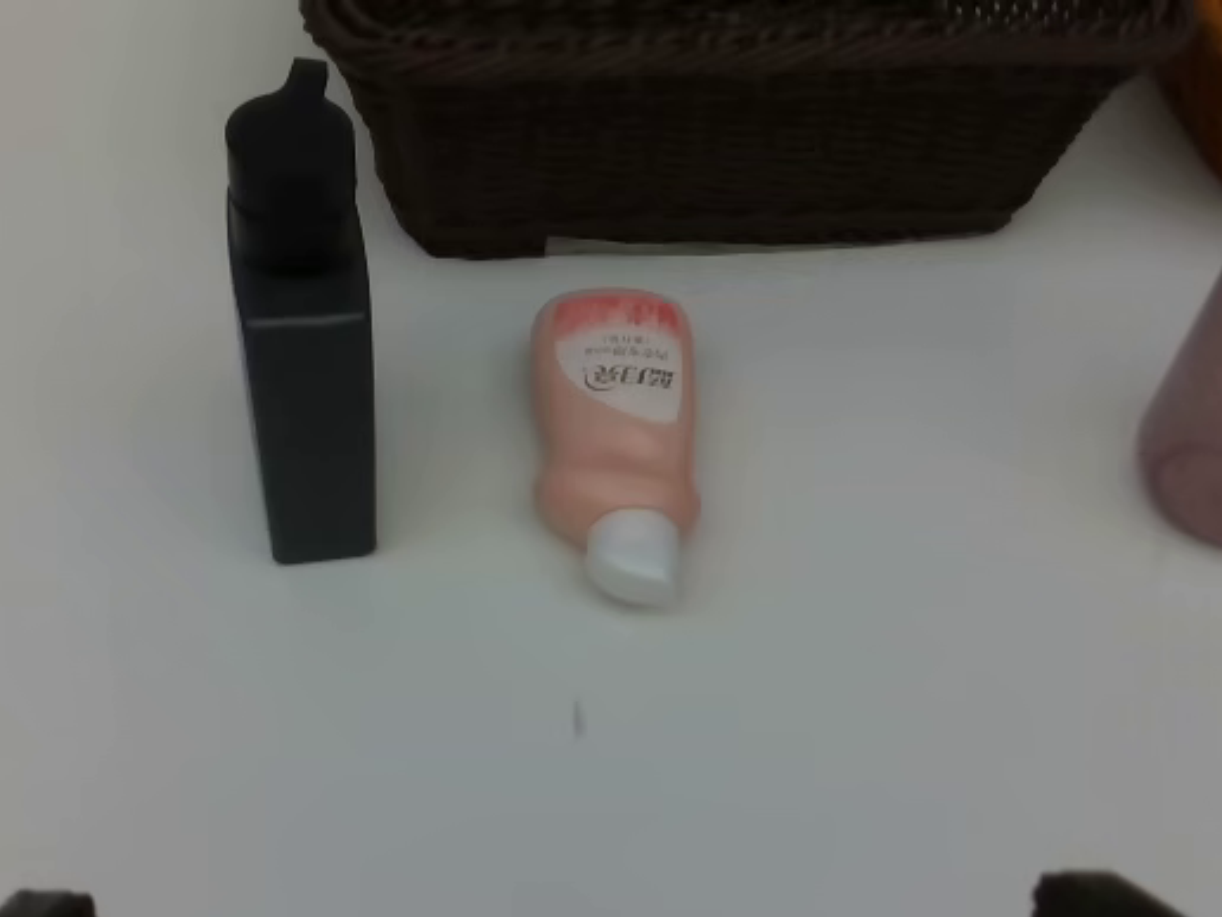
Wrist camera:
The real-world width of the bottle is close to 3 centimeters.
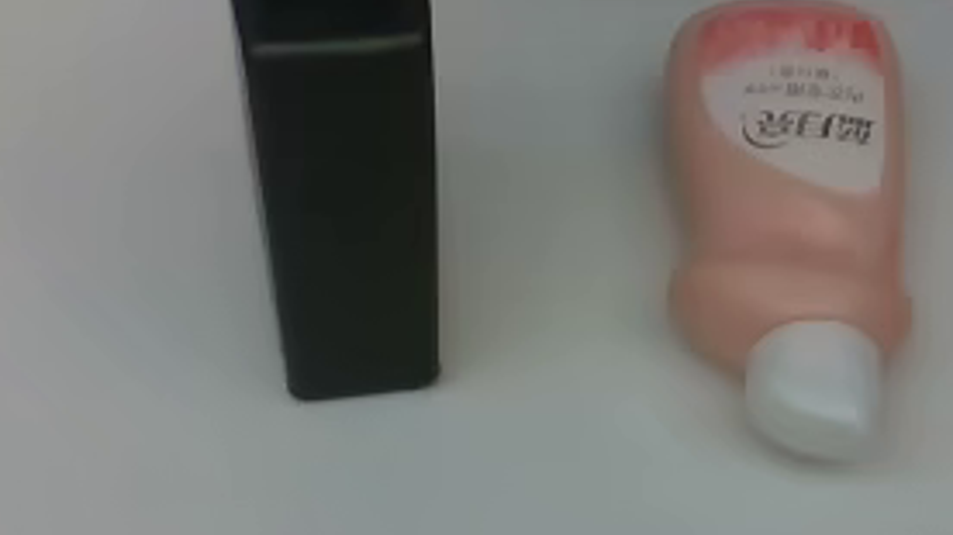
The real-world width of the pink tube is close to 5 centimeters.
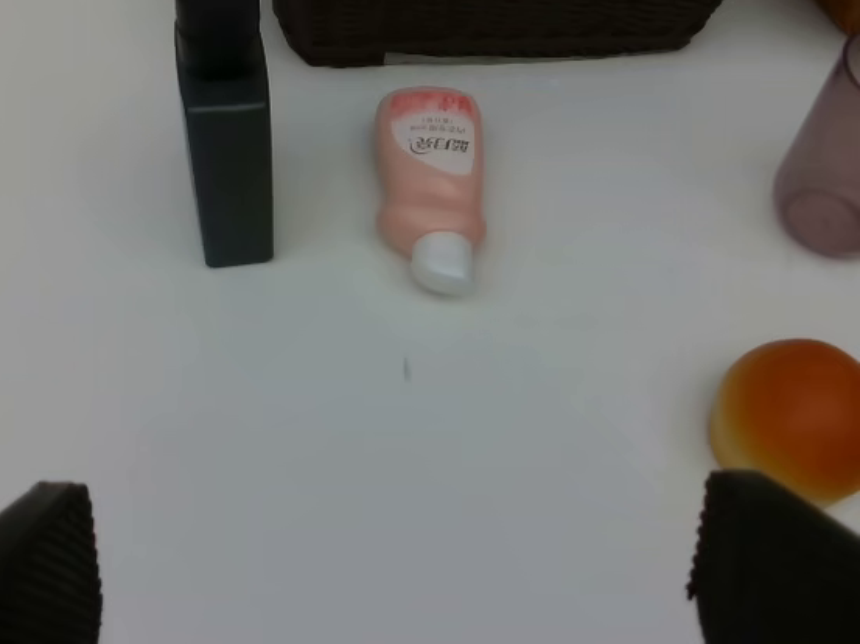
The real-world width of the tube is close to 5 centimeters.
